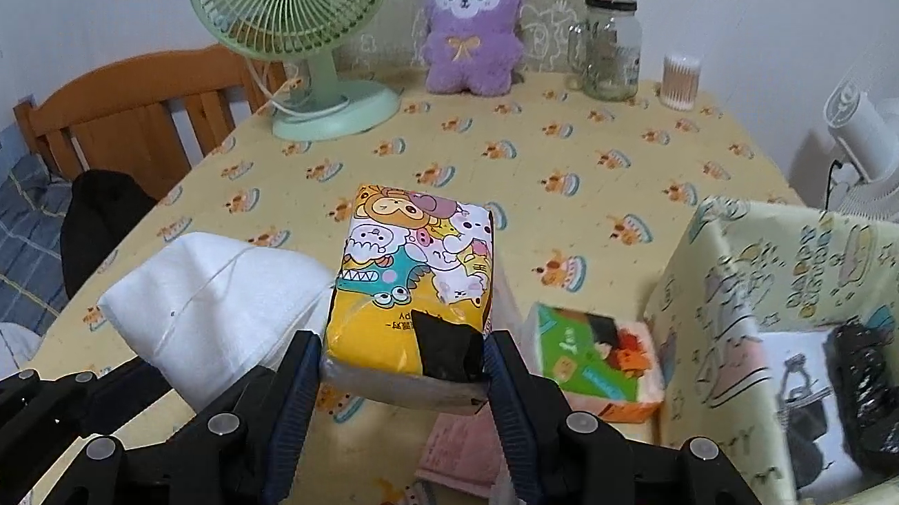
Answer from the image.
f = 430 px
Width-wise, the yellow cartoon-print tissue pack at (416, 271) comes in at 0.046 m.
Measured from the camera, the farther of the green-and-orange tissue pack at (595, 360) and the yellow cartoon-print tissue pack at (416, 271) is the green-and-orange tissue pack.
